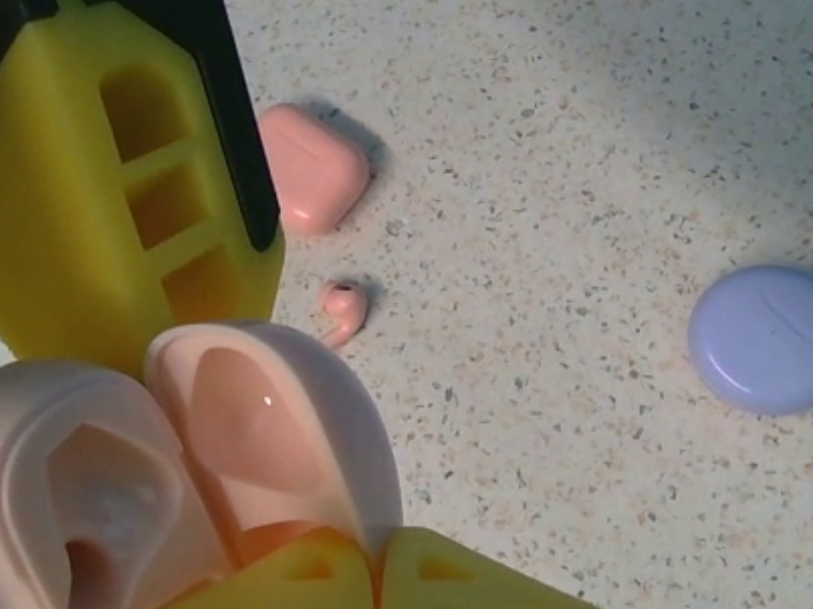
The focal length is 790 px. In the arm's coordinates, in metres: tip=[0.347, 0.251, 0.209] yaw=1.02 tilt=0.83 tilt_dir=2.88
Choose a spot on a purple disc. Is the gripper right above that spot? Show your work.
Purple disc: at (769, 335)
Where the gripper would land: (549, 553)
Gap right in the image ≈ 0.076 m
Gap up in the image ≈ 0.065 m
Image right, in the arm's axes = (cos(yaw), sin(yaw)) = (cos(1.02), sin(1.02)) = (0.523, 0.852)
Image up, in the arm's axes = (-sin(yaw), cos(yaw)) = (-0.852, 0.523)
Move = gap right × image right + gap up × image up = 0.076 × (0.523, 0.852) + 0.065 × (-0.852, 0.523) = (-0.016, 0.099) m
New position = tip + move = (0.347, 0.251) + (-0.016, 0.099) = (0.331, 0.350) m
Distance to move = √((-0.016)² + 0.099²) = 0.100 m
Lined up (within 0.02 m)? 0.100 ≥ 0.02, so no
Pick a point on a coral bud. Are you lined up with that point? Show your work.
Coral bud: at (345, 311)
Where the gripper would land: (549, 553)
Gap right in the image ≈ -0.071 m
Gap up in the image ≈ 0.090 m
Image right, in the arm's axes = (cos(yaw), sin(yaw)) = (cos(1.02), sin(1.02)) = (0.523, 0.852)
Image up, in the arm's axes = (-sin(yaw), cos(yaw)) = (-0.852, 0.523)
Move = gap right × image right + gap up × image up = -0.071 × (0.523, 0.852) + 0.090 × (-0.852, 0.523) = (-0.114, -0.013) m
New position = tip + move = (0.347, 0.251) + (-0.114, -0.013) = (0.233, 0.238) m
Distance to move = √((-0.114)² + (-0.013)²) = 0.115 m
Lined up (within 0.02 m)? 0.115 ≥ 0.02, so no
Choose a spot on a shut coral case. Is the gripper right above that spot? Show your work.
Shut coral case: at (311, 166)
Where the gripper would land: (549, 553)
Gap right in the image ≈ -0.083 m
Gap up in the image ≈ 0.150 m
Image right, in the arm's axes = (cos(yaw), sin(yaw)) = (cos(1.02), sin(1.02)) = (0.523, 0.852)
Image up, in the arm's axes = (-sin(yaw), cos(yaw)) = (-0.852, 0.523)
Move = gap right × image right + gap up × image up = -0.083 × (0.523, 0.852) + 0.150 × (-0.852, 0.523) = (-0.171, 0.008) m
New position = tip + move = (0.347, 0.251) + (-0.171, 0.008) = (0.176, 0.259) m
Distance to move = √((-0.171)² + 0.008²) = 0.171 m
Lined up (within 0.02 m)? 0.171 ≥ 0.02, so no
